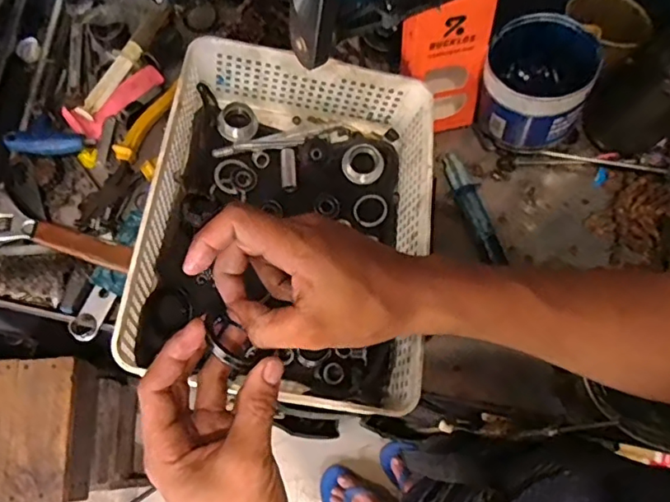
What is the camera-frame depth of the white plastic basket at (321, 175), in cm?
52.0
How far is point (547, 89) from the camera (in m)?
0.513
